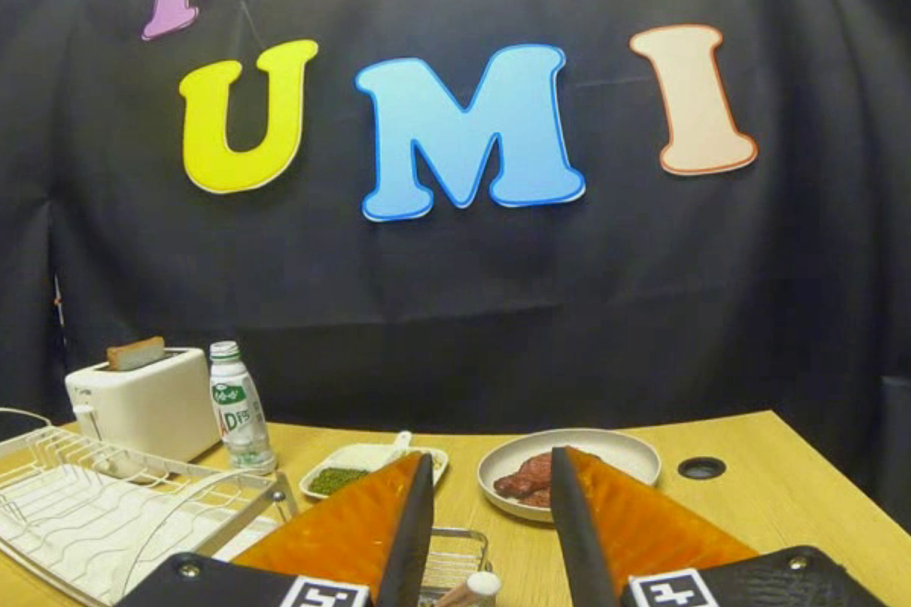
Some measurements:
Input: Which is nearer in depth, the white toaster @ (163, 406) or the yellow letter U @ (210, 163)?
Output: The white toaster.
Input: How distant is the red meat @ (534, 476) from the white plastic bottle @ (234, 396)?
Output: Roughly 0.360 meters.
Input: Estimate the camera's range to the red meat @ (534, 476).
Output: Roughly 0.487 meters.
